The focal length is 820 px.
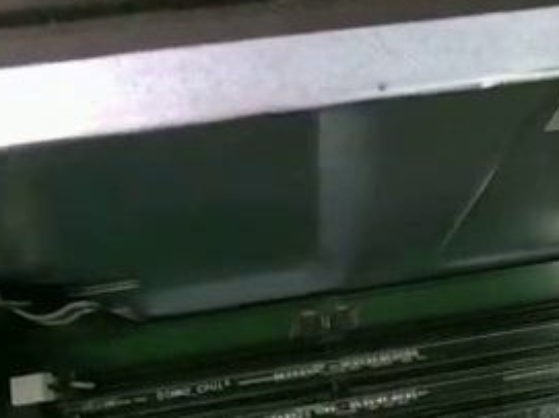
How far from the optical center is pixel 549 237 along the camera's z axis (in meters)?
0.183

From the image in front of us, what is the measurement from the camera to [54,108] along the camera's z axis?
67 millimetres

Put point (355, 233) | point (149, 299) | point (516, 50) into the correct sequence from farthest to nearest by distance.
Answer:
point (149, 299) → point (355, 233) → point (516, 50)

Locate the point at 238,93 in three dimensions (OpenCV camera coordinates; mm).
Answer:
(-3, -9, 67)

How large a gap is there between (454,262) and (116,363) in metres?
0.087

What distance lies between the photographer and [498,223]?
0.162 meters

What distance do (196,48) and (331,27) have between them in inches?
0.43

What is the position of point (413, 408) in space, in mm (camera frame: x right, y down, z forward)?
(34, 50, 201)

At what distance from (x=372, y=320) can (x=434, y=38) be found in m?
0.148

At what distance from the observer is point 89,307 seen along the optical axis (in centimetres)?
19.3

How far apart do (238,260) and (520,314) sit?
8.2cm

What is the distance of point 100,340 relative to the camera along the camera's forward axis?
21.0 cm

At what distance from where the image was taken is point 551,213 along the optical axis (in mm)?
161

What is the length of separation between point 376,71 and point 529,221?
10.8cm

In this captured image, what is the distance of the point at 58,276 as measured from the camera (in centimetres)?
16.4

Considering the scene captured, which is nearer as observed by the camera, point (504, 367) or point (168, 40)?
point (168, 40)

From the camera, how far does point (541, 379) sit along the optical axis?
0.201 m

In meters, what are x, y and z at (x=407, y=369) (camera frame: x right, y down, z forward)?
(0.032, 0.041, 0.204)

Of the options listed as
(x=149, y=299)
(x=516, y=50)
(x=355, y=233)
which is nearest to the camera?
(x=516, y=50)

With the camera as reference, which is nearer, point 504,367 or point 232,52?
point 232,52

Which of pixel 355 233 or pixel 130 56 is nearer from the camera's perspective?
pixel 130 56

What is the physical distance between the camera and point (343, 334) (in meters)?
0.208
